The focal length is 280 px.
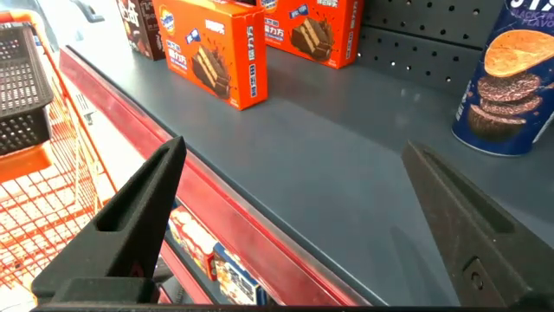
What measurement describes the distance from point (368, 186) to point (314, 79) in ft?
0.64

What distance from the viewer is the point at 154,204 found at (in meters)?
0.09

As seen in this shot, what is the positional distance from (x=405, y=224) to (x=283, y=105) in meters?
0.18

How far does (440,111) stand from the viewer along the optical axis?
0.32 meters

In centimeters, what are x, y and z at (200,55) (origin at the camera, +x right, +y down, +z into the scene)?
(-8.4, -11.1, 32.1)

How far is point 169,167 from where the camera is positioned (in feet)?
0.34

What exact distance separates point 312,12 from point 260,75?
0.15m

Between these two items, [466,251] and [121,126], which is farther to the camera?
[121,126]

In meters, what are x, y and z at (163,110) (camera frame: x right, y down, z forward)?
(-0.124, -0.048, 0.316)

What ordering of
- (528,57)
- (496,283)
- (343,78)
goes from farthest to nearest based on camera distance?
(343,78) > (528,57) > (496,283)

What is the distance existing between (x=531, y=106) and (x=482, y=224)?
21.7 cm

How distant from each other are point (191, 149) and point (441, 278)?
0.711 ft

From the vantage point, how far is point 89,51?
1.512 ft

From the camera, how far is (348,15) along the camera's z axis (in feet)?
1.18

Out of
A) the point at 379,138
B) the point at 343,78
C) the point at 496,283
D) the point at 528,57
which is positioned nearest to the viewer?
the point at 496,283

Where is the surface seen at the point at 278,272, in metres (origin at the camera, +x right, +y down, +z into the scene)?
(0.002, 0.080, 0.194)

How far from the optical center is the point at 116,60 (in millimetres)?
429

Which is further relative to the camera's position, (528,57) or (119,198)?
(528,57)

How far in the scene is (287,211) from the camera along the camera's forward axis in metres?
0.21

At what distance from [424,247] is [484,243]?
123 millimetres

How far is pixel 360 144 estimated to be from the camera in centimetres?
27.1

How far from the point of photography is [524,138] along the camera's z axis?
245mm

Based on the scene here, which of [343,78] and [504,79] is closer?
[504,79]
